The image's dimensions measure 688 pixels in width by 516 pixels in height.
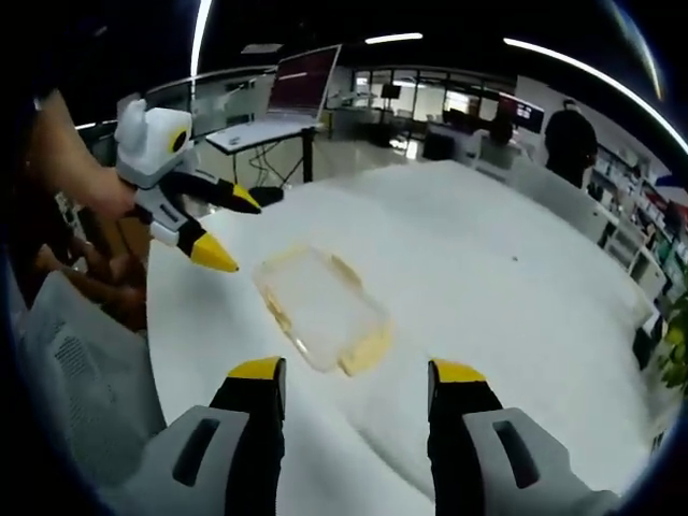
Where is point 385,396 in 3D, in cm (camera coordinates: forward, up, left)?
(18.8, -12.8, -3.0)

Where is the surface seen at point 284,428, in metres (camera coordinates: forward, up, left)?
(0.156, -0.149, 0.062)

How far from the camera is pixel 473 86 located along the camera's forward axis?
3.55 meters

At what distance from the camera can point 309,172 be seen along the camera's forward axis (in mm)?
776

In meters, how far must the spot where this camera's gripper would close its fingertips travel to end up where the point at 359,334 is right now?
0.12

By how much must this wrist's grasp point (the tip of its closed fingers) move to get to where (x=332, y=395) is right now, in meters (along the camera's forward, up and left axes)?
(0.060, -0.070, 0.032)

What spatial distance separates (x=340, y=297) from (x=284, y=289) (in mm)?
73

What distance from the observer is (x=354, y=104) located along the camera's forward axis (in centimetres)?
452.3

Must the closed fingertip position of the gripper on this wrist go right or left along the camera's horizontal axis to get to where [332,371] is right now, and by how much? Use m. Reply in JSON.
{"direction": "left", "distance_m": 0.033}

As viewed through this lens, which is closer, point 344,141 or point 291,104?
point 291,104

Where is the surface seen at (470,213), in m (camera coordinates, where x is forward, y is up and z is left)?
(0.505, 0.119, -0.288)

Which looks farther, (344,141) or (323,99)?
(344,141)

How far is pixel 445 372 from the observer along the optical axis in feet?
0.29

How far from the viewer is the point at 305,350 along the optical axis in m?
0.22

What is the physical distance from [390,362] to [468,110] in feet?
18.66

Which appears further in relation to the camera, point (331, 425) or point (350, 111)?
point (350, 111)

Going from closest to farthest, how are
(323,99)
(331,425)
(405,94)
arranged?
(331,425) < (323,99) < (405,94)

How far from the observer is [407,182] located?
623 mm

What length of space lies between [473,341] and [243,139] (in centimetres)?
60.3

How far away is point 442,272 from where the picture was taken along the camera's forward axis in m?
0.33

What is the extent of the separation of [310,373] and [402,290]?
15.9cm

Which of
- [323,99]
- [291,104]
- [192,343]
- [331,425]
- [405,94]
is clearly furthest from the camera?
[405,94]

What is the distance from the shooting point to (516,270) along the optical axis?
0.35 metres

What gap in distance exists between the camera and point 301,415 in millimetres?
168

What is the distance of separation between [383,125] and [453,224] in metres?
5.13

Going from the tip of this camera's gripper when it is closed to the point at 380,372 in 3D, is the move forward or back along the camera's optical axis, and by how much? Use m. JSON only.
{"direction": "forward", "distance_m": 0.081}

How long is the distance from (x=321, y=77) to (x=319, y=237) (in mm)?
446
